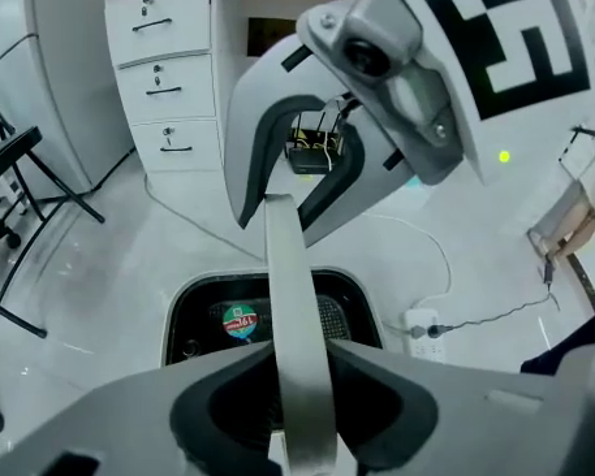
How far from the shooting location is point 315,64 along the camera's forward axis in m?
0.07

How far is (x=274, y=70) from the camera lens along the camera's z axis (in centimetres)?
7.8

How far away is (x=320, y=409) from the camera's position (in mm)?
66

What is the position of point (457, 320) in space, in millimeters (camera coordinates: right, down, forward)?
(519, 264, 497)

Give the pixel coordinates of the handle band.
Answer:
[289, 308]

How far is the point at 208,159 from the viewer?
63.4cm

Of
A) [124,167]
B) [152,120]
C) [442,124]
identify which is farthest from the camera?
[124,167]

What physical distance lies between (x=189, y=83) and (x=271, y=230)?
605 mm

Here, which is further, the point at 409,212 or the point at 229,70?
the point at 409,212

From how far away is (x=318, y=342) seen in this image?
8.7 cm

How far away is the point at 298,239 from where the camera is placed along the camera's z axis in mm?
126

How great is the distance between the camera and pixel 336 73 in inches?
2.97

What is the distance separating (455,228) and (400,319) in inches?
24.35

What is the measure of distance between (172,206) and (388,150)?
2.518 ft

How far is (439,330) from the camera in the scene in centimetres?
41.2

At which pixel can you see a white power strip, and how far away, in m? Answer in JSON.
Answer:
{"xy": [426, 347], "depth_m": 0.418}

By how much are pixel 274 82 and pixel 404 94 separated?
0.197ft

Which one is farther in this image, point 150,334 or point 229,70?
point 229,70

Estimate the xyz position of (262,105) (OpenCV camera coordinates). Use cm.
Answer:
(-1.7, -6.5, 8.6)
